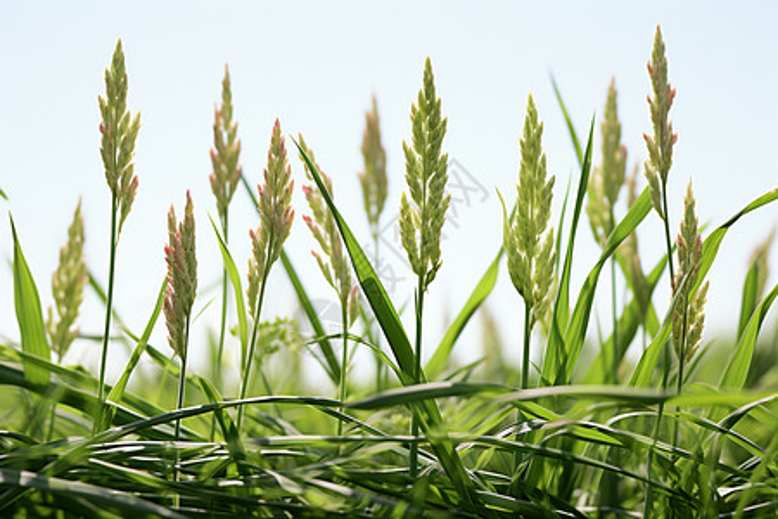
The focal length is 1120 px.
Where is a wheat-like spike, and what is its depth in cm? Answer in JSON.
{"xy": [426, 184], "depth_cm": 41.7}
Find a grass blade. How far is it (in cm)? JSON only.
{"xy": [562, 291], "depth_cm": 51.6}
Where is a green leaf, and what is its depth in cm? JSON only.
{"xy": [396, 343], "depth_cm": 41.5}
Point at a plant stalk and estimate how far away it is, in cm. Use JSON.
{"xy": [108, 319], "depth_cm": 45.4}
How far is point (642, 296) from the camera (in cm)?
65.0
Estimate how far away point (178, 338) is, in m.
0.44
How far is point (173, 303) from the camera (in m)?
0.44
